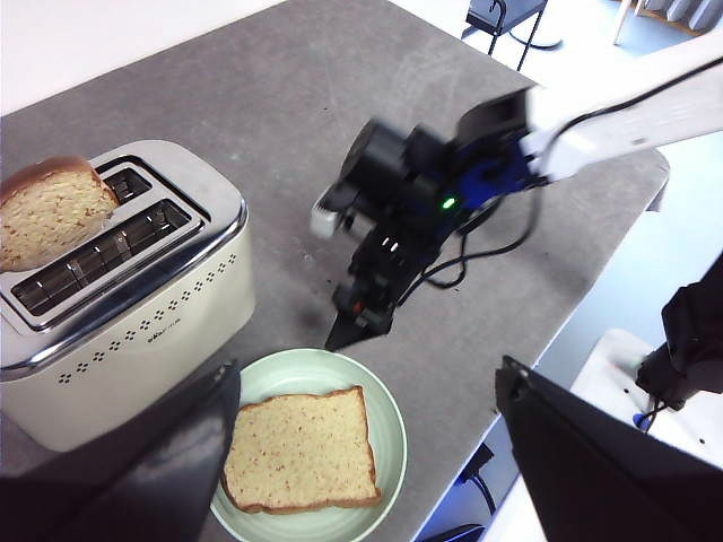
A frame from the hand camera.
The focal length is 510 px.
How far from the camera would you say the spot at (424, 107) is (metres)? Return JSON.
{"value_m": 0.882}
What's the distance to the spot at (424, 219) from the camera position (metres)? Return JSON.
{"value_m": 0.418}
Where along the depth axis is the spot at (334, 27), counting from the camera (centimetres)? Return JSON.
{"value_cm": 100.3}
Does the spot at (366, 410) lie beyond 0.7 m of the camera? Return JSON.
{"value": false}
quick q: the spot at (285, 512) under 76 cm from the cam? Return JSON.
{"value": true}
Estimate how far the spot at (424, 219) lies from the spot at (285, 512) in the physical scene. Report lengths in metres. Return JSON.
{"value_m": 0.289}
